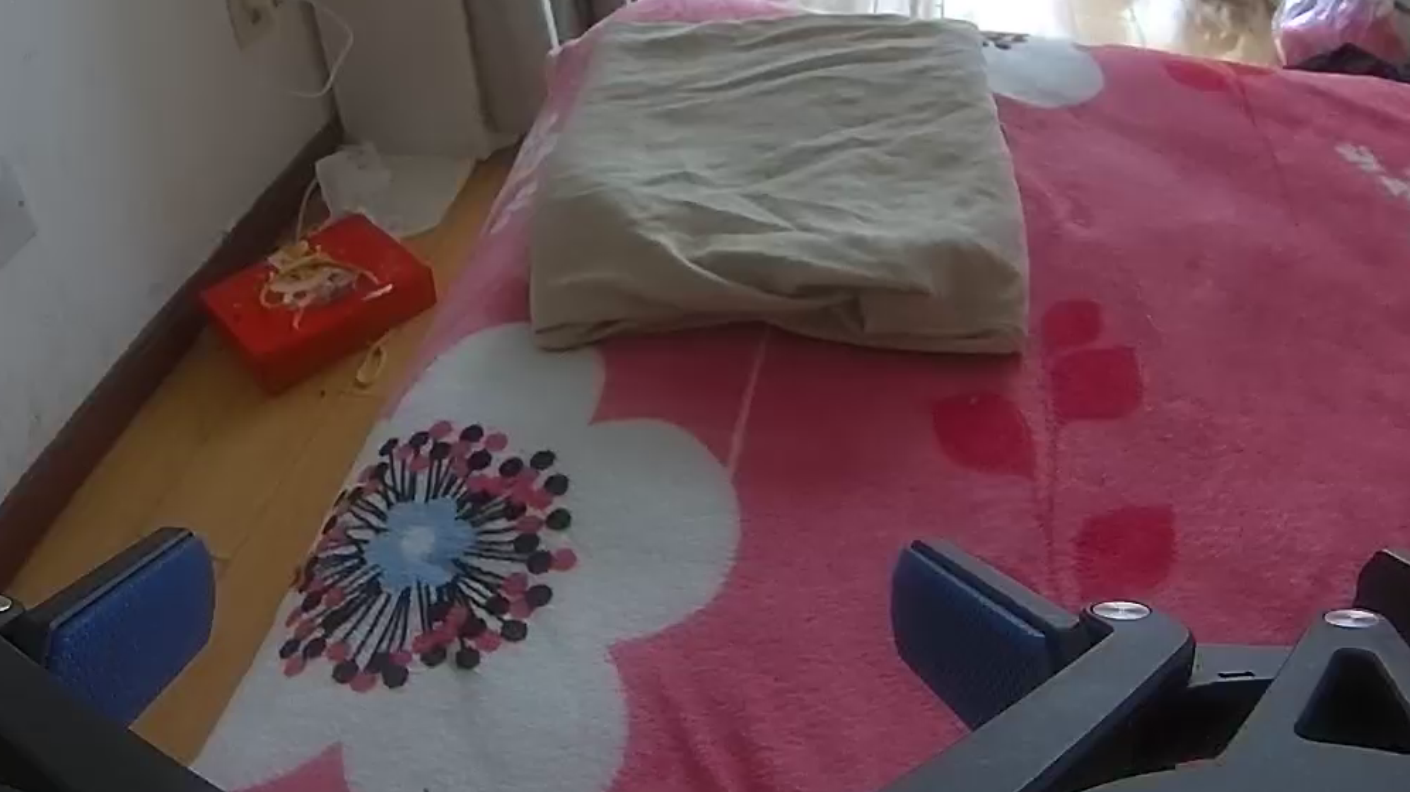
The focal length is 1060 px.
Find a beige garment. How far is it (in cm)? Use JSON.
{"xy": [795, 171], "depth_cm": 49.5}
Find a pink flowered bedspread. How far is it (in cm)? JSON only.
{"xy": [1321, 324], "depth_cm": 41.5}
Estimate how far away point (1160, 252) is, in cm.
46.9
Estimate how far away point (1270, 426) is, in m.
0.376
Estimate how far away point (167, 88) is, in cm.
122.7
